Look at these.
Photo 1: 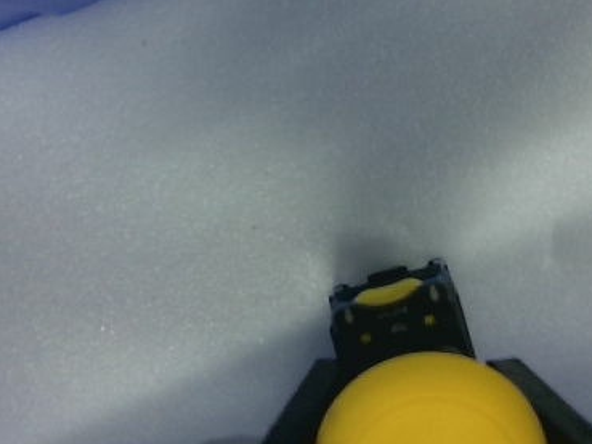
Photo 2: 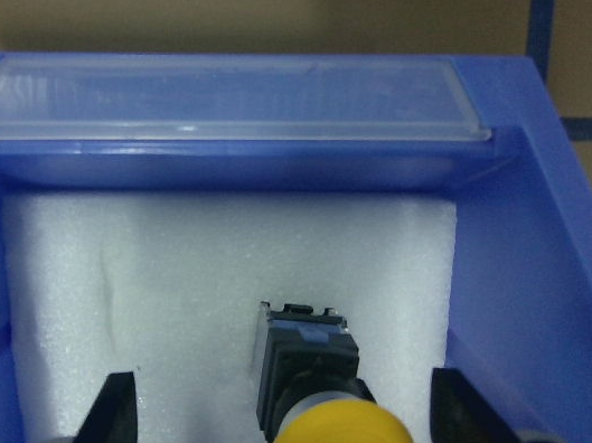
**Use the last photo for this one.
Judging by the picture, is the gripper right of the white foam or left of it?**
Right.

